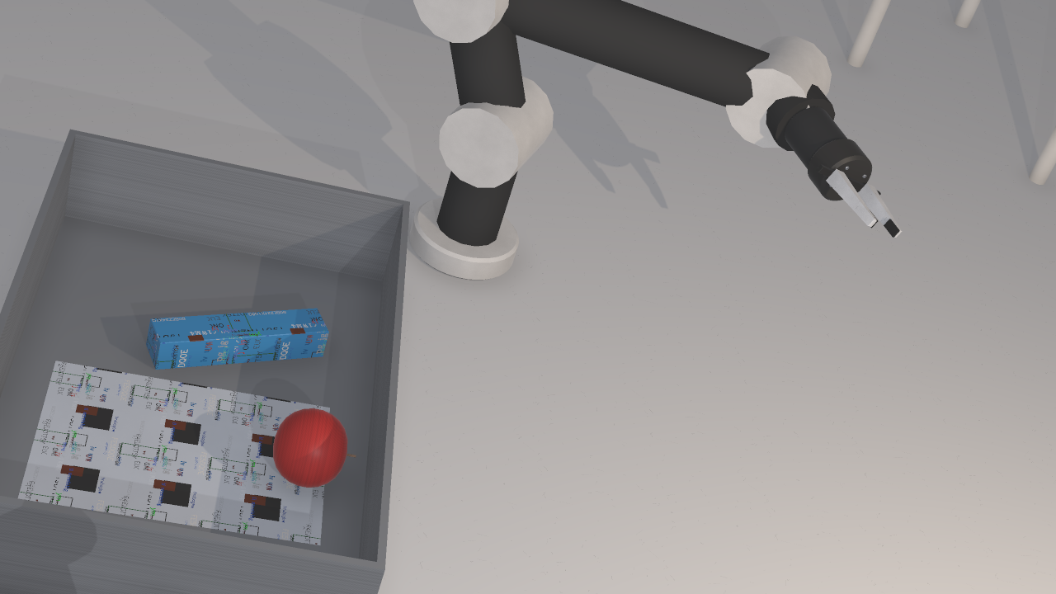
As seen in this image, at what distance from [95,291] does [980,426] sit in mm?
1115

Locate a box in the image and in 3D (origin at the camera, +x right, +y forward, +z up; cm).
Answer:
[236, 338], at (-32.0, 186.1, -4.6)

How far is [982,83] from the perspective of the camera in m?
3.02

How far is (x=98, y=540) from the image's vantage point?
1510 mm

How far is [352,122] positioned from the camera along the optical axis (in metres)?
2.35

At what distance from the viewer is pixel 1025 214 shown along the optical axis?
266.8 centimetres

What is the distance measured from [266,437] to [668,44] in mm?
672

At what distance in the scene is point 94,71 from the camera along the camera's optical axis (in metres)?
2.28

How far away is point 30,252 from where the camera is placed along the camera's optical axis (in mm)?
1756

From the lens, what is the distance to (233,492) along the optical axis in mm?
1728

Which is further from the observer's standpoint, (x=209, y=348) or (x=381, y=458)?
(x=209, y=348)

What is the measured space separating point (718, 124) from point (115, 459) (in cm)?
123.7

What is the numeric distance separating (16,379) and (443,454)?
0.46m

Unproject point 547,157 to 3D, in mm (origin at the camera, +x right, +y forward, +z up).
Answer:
(28, 2417, 198)

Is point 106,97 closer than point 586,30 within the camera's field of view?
No

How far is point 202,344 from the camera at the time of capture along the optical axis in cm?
184.6

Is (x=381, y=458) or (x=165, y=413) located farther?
(x=165, y=413)

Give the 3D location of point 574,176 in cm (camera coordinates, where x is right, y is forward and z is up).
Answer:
(6.6, 239.6, 17.0)
